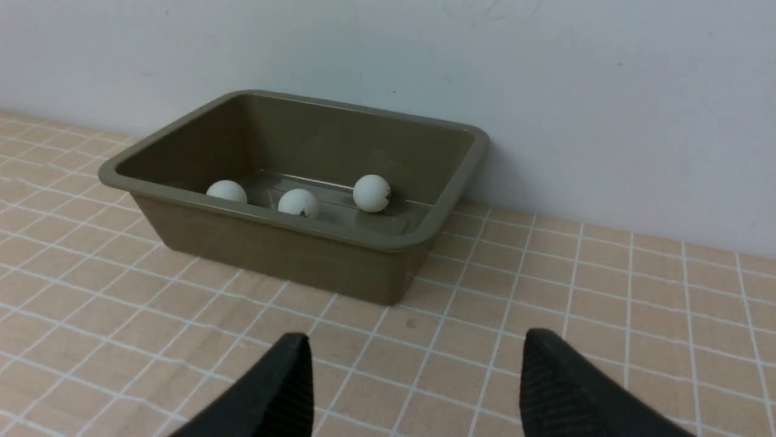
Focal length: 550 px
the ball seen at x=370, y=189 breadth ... 4 centimeters
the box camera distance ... 63 centimeters
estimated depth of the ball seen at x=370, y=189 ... 56 centimeters
